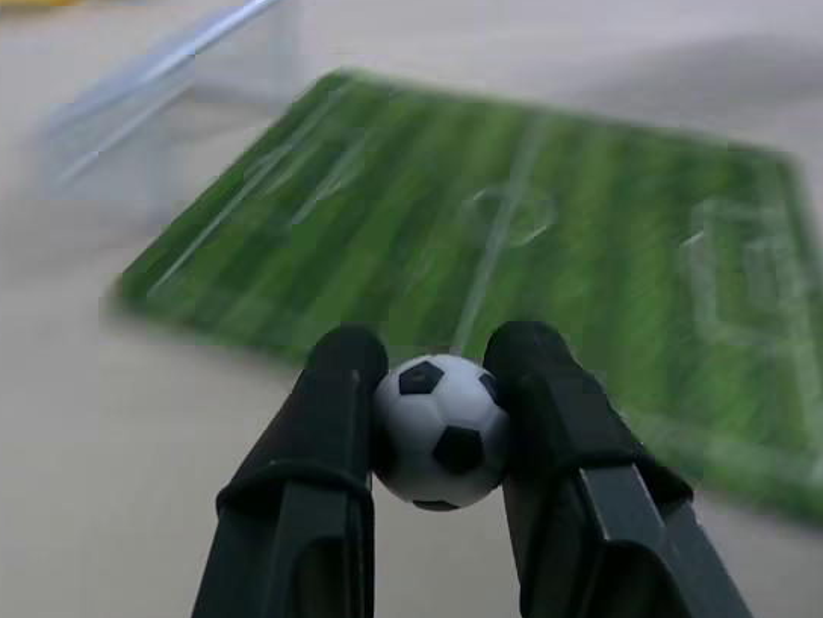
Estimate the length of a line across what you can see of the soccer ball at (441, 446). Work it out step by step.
True span ≈ 2.1 cm
Edge pixels: (441, 355), (441, 509)
Apparent span = 509 − 355 = 154 px
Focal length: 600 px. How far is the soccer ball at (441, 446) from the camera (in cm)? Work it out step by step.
Distance = focal length × true span ÷ apparent span = 600 × 2.1 ÷ 154 = 8.2 cm
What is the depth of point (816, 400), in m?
0.174
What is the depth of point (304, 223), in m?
0.236
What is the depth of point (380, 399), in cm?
8.2
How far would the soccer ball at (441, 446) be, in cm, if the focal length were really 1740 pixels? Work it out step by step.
Distance = focal length × true span ÷ apparent span = 1740 × 2.1 ÷ 154 = 23.7 cm
